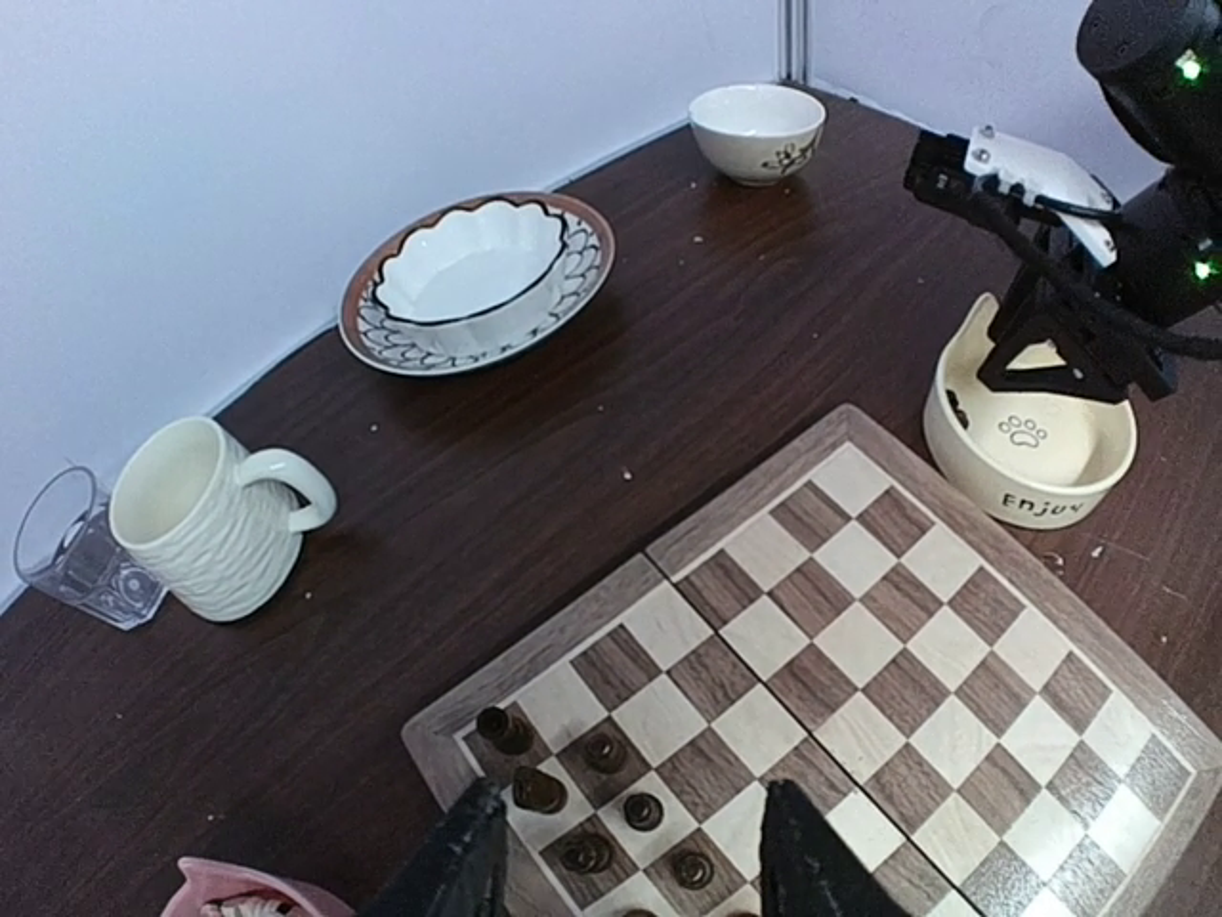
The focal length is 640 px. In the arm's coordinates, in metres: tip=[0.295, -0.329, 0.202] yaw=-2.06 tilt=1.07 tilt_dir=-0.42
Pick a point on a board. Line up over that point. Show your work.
Board: at (837, 631)
Where the gripper would land: (684, 858)
Gap right in the image ≈ 0.070 m
Gap up in the image ≈ 0.094 m
Image right, in the arm's axes = (cos(yaw), sin(yaw)) = (cos(-2.06), sin(-2.06)) = (-0.470, -0.883)
Image up, in the arm's axes = (-sin(yaw), cos(yaw)) = (0.883, -0.470)
Move = gap right × image right + gap up × image up = 0.070 × (-0.470, -0.883) + 0.094 × (0.883, -0.470) = (0.050, -0.106) m
Goal = tip + move = (0.295, -0.329) + (0.050, -0.106) = (0.345, -0.435) m
Distance to move = √(0.050² + (-0.106)²) = 0.117 m
Lined up already (within 0.02 m)? 0.117 ≥ 0.02, so no
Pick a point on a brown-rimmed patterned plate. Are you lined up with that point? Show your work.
Brown-rimmed patterned plate: at (384, 342)
Where the gripper would land: (684, 858)
Gap right in the image ≈ -0.197 m
Gap up in the image ≈ 0.315 m
Image right, in the arm's axes = (cos(yaw), sin(yaw)) = (cos(-2.06), sin(-2.06)) = (-0.470, -0.883)
Image up, in the arm's axes = (-sin(yaw), cos(yaw)) = (0.883, -0.470)
Move = gap right × image right + gap up × image up = -0.197 × (-0.470, -0.883) + 0.315 × (0.883, -0.470) = (0.371, 0.026) m
Goal = tip + move = (0.295, -0.329) + (0.371, 0.026) = (0.666, -0.303) m
Distance to move = √(0.371² + 0.026²) = 0.372 m
Lined up (within 0.02 m)? 0.372 ≥ 0.02, so no
